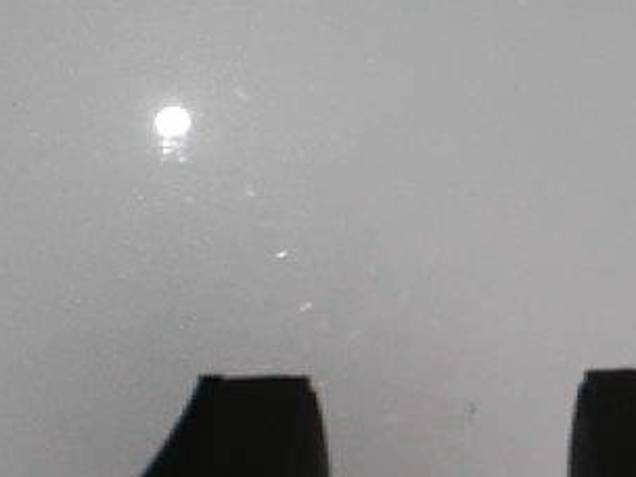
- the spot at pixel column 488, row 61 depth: 394 mm
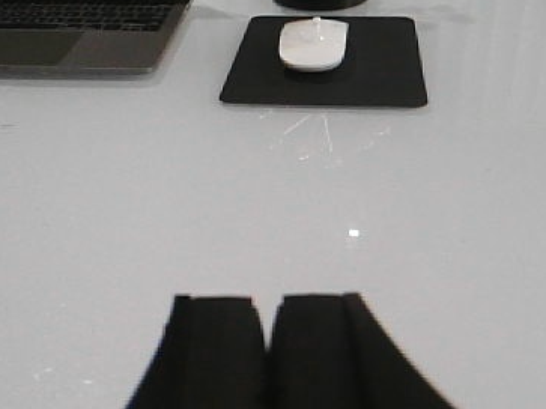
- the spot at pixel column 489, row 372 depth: 341 mm
